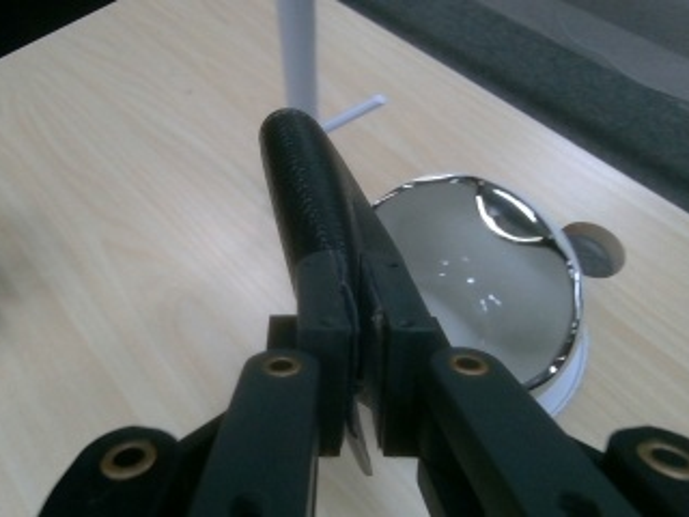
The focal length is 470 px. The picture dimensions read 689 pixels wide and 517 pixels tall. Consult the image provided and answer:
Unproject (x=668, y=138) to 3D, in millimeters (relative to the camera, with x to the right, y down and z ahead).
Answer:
(808, -300, 1244)

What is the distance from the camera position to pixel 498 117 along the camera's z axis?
0.430 m

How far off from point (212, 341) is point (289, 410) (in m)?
0.277

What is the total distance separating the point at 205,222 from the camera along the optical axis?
0.368 m

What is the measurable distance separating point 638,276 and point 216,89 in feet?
1.274

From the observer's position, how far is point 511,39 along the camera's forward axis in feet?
4.629

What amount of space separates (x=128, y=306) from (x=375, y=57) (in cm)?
33.0

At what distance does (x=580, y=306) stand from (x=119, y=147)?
14.87 inches

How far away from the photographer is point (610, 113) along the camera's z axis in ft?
4.213

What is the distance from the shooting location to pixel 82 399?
11.75 inches

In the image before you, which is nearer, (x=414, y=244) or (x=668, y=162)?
(x=414, y=244)

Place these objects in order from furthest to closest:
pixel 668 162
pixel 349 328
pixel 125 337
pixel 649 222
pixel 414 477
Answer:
pixel 668 162 > pixel 649 222 > pixel 125 337 > pixel 414 477 > pixel 349 328

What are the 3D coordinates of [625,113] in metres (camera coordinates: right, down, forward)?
(0.728, -0.379, 1.283)

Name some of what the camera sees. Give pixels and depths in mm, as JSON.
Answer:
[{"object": "silver-rimmed bowl", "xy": [481, 272], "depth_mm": 242}]

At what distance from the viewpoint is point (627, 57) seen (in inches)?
53.95

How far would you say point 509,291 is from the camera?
0.239m

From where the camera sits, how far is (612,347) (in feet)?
1.088

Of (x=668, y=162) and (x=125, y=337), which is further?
(x=668, y=162)
